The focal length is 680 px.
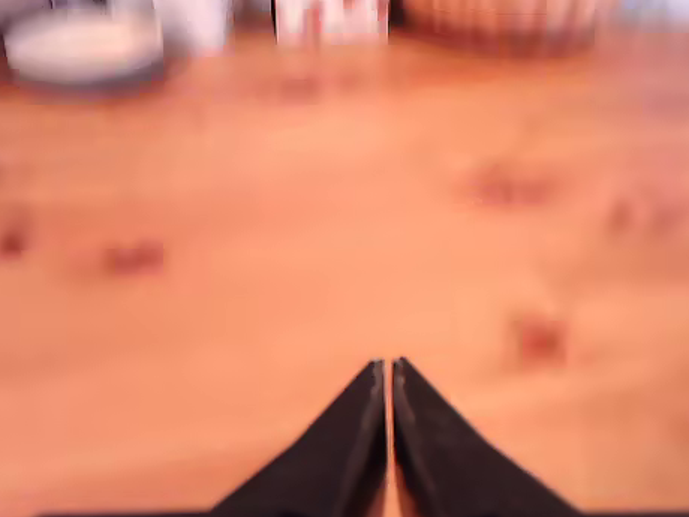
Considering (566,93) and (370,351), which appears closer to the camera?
(370,351)

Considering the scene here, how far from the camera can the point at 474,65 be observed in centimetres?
60.8

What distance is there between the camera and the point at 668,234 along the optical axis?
0.393m

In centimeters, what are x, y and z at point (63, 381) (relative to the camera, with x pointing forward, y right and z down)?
(30.7, -12.4, 5.4)

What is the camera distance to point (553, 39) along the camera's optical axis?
62.4cm

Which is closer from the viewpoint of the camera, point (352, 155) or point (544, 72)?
point (352, 155)

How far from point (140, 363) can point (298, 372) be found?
73mm

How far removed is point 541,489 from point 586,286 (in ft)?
0.950

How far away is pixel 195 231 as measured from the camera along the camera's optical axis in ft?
1.308

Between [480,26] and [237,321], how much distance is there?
1.342 feet

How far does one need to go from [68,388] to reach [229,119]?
0.274 metres

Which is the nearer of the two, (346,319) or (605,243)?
(346,319)

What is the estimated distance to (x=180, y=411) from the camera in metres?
0.292

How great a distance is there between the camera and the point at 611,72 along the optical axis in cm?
59.0

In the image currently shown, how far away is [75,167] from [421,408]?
0.410 meters

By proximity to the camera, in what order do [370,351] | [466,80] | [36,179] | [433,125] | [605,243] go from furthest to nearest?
[466,80]
[433,125]
[36,179]
[605,243]
[370,351]

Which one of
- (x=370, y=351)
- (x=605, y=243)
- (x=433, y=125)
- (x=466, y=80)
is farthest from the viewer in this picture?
(x=466, y=80)

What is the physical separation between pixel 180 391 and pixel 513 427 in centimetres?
14.3

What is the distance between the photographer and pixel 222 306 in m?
0.346

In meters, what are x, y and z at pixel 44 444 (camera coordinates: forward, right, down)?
(0.280, -0.120, 0.074)

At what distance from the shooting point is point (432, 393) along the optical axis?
11.5 centimetres

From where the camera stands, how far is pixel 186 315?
1.118 ft

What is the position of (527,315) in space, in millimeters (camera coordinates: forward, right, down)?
(338, 92, 28)
